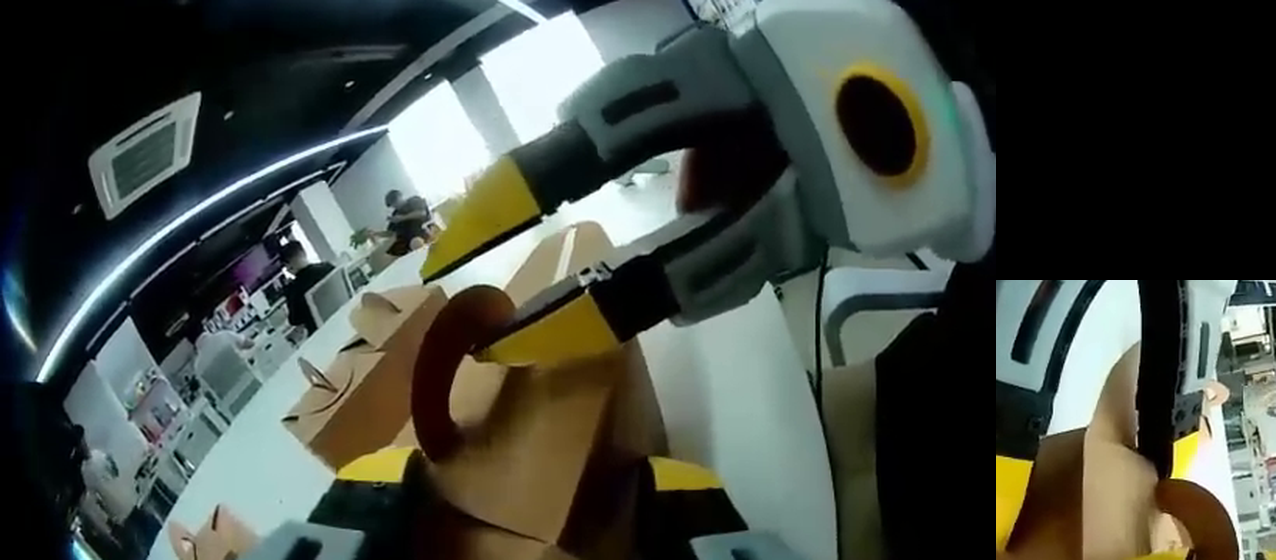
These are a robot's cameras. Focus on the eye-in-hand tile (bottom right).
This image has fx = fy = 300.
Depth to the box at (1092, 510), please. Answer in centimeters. 10.9 centimeters
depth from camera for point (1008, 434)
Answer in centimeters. 8.9 centimeters
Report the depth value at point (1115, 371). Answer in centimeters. 14.5 centimeters
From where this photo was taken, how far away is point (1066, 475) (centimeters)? 11.4 centimeters
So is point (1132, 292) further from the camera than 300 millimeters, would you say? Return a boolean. true
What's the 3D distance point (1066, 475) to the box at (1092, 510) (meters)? 0.017 meters
